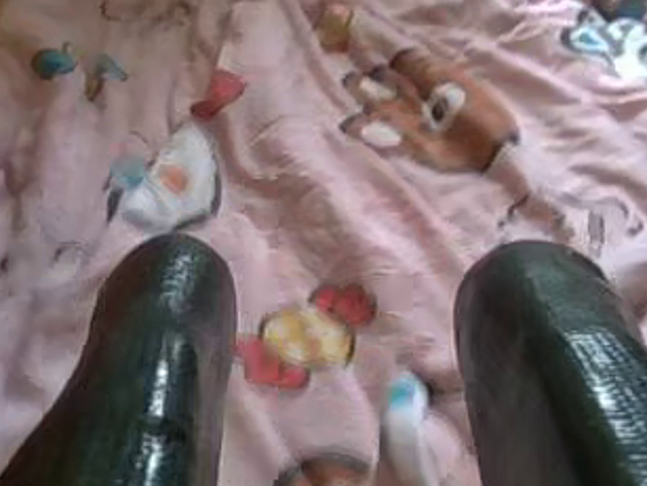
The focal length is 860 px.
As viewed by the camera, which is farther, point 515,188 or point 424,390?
point 515,188

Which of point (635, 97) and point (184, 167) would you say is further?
point (635, 97)

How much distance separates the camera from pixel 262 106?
78.7 cm

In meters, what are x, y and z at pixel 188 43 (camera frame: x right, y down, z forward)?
(-0.148, -0.218, 0.919)

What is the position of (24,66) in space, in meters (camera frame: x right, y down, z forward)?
(-0.293, -0.173, 0.814)

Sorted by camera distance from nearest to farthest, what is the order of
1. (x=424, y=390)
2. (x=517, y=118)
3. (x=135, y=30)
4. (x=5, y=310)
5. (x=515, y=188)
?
1. (x=424, y=390)
2. (x=5, y=310)
3. (x=515, y=188)
4. (x=517, y=118)
5. (x=135, y=30)

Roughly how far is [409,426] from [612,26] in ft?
2.301

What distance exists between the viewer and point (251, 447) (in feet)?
1.680

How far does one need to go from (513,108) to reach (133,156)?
14.88 inches

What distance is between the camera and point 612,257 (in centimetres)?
62.4

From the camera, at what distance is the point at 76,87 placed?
809mm

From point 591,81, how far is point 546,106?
69 millimetres

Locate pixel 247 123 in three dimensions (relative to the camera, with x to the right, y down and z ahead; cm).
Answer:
(-7.0, -10.9, 77.0)

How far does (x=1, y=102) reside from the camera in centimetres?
76.8

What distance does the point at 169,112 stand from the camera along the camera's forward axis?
0.804 m

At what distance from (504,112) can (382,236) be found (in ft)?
0.778

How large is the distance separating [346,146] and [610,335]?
0.715m

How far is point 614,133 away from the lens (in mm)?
809

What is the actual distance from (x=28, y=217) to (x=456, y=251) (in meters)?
0.338

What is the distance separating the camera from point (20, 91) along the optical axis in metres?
0.787

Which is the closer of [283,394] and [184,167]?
[283,394]

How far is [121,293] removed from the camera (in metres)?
0.092

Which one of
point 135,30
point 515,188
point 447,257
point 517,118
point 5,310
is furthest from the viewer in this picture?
point 135,30
